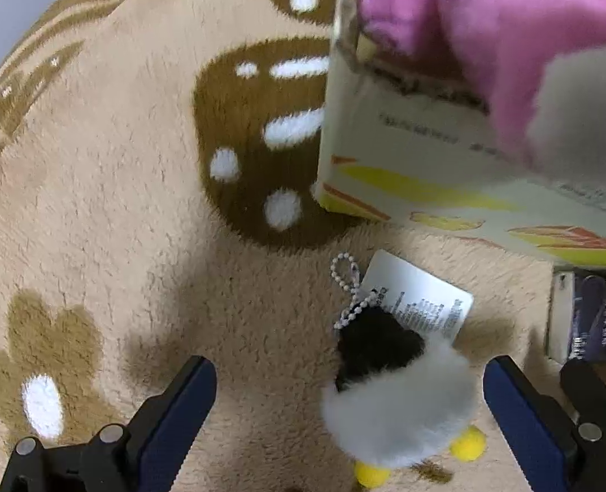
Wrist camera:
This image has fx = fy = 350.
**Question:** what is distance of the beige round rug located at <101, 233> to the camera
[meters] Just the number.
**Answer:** 0.152

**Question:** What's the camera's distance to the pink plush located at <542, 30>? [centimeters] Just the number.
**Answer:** 2.7

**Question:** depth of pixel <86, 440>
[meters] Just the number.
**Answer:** 0.134

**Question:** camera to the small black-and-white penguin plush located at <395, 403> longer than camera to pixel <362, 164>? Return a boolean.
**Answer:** True

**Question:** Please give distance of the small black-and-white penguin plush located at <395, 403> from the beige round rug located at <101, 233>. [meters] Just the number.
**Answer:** 0.151

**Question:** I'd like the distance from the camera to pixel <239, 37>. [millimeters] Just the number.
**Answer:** 165

